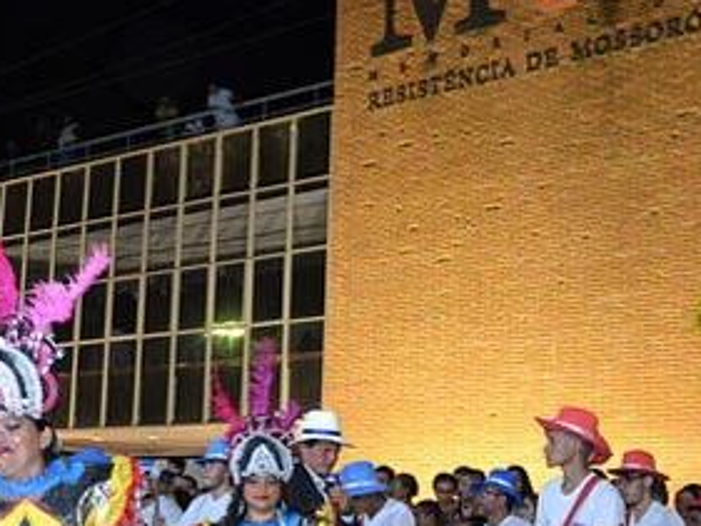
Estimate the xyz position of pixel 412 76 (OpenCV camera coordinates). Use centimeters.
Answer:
(99, -302, 2205)

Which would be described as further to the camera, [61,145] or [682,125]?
[61,145]

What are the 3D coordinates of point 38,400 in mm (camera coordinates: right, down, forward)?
(-1124, 493, 4726)

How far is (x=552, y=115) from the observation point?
2031 cm

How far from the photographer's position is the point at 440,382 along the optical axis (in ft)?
67.7

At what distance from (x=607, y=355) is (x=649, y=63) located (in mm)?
4178

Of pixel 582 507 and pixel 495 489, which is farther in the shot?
pixel 495 489

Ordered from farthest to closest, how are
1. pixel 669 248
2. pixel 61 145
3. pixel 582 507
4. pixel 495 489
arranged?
pixel 61 145
pixel 669 248
pixel 495 489
pixel 582 507

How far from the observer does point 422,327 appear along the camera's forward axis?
69.3 feet

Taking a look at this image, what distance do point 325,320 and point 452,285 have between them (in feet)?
8.49

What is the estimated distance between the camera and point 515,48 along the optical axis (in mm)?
20890

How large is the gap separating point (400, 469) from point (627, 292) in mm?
4390

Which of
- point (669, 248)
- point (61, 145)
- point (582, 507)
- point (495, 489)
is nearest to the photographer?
point (582, 507)

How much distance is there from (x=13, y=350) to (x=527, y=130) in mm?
16349

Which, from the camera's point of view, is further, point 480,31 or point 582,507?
point 480,31

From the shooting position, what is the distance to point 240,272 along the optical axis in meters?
24.3

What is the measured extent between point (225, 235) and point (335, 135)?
3.04 m

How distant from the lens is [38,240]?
1098 inches

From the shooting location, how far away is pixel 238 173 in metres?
24.8

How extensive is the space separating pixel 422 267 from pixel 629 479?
40.3ft

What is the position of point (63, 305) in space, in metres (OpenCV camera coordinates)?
(-1.10, 0.16, 5.06)

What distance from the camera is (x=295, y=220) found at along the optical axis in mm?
23726

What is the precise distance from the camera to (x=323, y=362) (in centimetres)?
2245
